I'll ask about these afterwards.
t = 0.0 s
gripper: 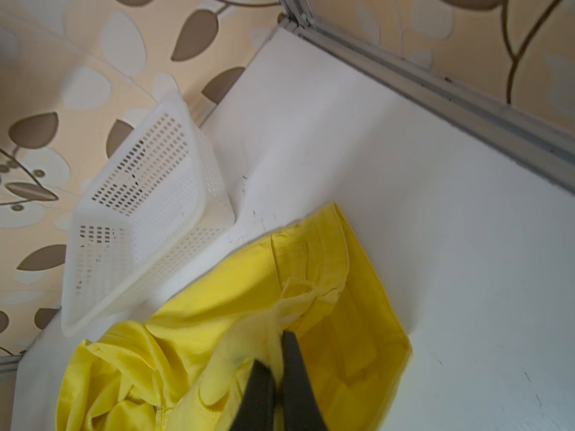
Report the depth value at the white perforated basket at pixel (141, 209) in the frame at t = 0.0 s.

around 21.1 in

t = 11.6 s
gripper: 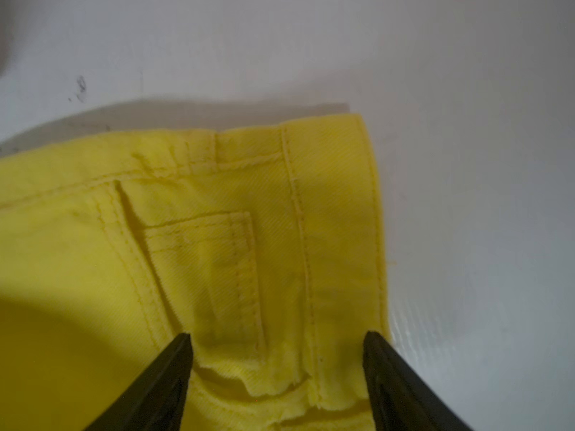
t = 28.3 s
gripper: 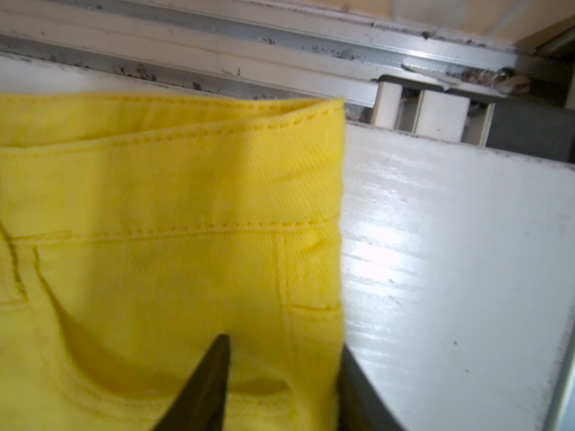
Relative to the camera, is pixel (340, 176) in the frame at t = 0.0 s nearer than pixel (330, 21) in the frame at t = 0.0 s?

yes

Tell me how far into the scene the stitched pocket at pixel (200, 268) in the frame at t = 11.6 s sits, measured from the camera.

around 3.8 in

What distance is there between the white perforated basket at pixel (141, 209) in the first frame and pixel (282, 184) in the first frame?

around 14.9 in

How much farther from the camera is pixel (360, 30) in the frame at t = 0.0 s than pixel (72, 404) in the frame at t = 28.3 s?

12.2 in

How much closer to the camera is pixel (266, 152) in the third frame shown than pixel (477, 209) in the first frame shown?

5.7 in

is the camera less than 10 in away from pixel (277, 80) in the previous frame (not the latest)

yes

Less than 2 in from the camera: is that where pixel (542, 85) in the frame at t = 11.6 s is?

no

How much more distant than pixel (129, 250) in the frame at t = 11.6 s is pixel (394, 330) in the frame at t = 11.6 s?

around 0.9 in

